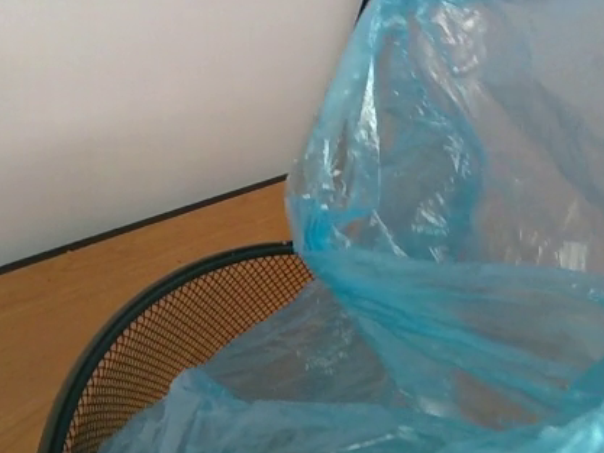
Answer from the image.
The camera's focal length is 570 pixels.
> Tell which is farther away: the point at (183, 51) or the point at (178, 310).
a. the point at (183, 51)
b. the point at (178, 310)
a.
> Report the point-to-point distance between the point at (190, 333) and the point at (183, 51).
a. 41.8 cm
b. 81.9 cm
a.
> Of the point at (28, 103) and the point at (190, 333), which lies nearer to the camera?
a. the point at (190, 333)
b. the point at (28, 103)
a.
